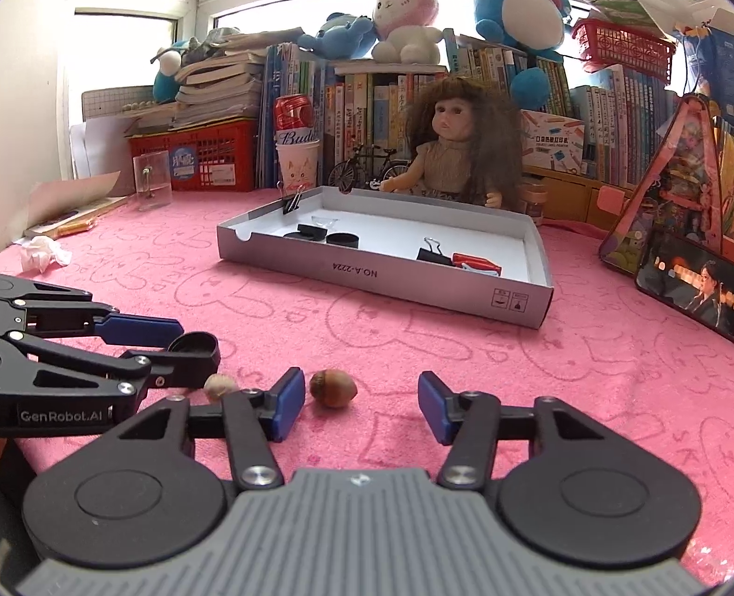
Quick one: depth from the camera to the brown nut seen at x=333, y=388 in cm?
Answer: 16.7 cm
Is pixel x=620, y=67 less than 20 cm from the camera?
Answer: no
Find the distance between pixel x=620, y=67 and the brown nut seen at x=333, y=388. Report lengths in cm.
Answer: 68.7 cm
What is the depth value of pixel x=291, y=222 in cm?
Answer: 42.5 cm
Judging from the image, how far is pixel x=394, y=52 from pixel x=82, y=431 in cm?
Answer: 69.5 cm
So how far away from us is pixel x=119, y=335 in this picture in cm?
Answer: 16.3 cm
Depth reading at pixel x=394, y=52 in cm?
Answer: 53.4 cm
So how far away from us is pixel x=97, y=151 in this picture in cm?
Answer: 58.4 cm
